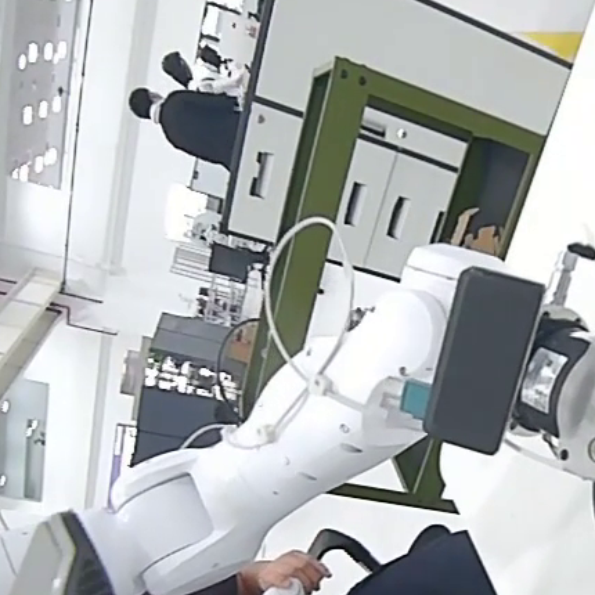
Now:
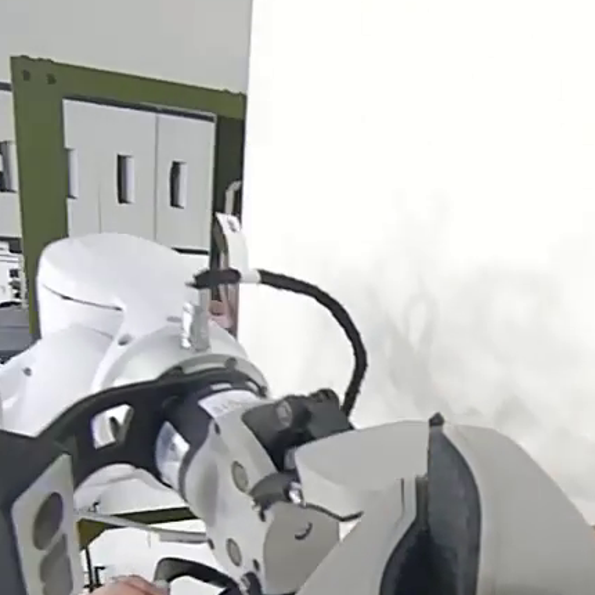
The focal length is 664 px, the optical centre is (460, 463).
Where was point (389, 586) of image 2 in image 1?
moved
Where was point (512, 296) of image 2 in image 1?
out of view
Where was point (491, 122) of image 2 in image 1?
out of view
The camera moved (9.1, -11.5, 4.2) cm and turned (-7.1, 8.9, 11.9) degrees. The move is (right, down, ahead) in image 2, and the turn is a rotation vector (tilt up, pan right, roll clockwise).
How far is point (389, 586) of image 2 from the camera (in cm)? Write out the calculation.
Same point in image 1: it moved, so can't triangulate
Estimated depth ≈ 9.9 cm
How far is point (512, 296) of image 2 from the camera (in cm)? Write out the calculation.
Same point in image 1: out of view, so can't triangulate
Estimated depth ≈ 28.0 cm
